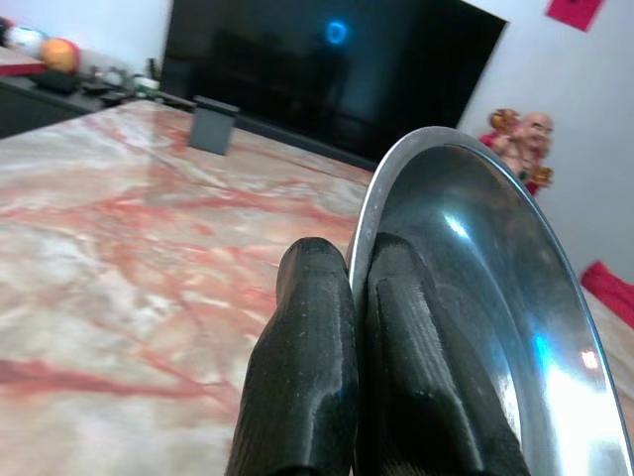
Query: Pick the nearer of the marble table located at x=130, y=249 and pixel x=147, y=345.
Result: Pixel x=147, y=345.
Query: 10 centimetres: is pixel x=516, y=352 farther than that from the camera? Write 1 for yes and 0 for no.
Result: 1
